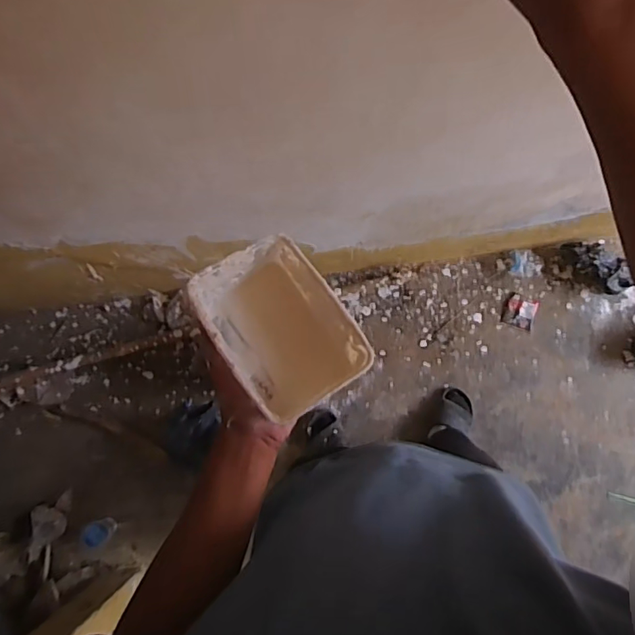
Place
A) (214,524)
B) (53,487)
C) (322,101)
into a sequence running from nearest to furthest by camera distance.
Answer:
(214,524) → (322,101) → (53,487)

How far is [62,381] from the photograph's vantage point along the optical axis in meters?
1.374

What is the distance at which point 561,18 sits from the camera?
10.25 inches

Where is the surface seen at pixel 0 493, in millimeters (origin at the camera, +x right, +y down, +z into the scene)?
(-819, 455, 1355)

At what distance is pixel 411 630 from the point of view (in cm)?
26.5

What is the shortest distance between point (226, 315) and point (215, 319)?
0.012m

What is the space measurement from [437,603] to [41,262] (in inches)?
39.88

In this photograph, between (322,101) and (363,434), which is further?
(363,434)

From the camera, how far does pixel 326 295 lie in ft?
1.685

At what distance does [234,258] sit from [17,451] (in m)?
1.173

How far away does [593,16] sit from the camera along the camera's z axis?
251 millimetres

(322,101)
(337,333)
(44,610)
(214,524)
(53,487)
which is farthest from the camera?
(53,487)

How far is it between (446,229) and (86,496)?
113.3cm

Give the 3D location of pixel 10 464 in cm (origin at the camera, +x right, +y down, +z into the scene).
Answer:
(-79.6, 38.0, 135.9)

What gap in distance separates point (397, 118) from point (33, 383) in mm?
1190

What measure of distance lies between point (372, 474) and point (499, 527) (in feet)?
0.574

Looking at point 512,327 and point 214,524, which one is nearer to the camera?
point 214,524

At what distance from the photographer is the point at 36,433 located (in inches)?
53.99

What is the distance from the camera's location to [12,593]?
1236mm

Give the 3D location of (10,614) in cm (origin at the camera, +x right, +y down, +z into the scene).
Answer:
(-71.3, 69.2, 122.2)

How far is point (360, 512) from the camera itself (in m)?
0.427

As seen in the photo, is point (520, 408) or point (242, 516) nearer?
point (242, 516)

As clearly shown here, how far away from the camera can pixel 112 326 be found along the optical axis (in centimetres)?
140.8
